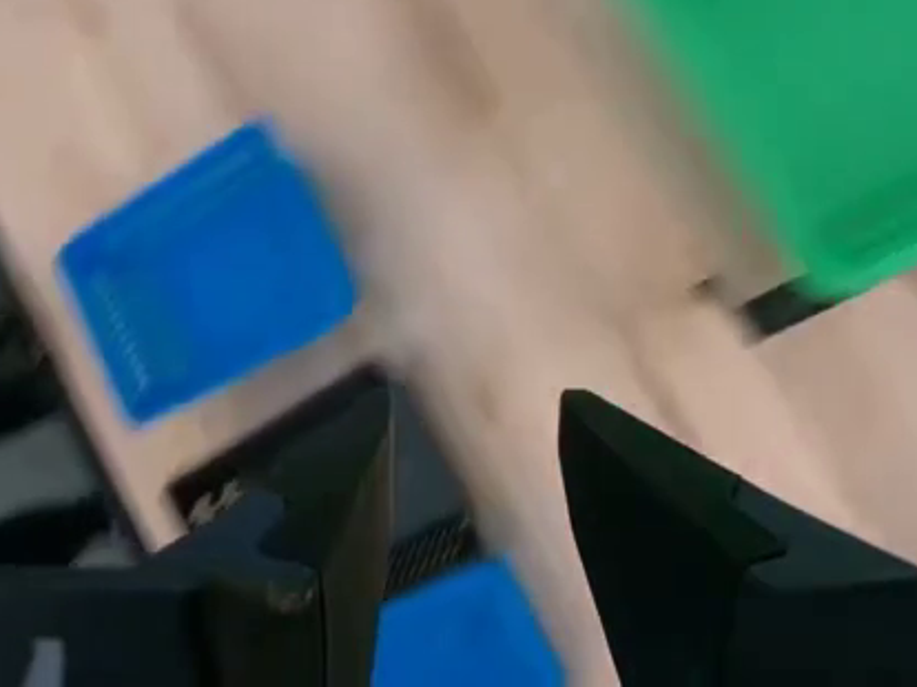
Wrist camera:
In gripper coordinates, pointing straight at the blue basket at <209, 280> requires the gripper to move down.
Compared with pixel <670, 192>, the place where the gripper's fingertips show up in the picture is lower.
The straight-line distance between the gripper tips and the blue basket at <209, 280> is 0.37 m.
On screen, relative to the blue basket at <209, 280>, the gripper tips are lower.
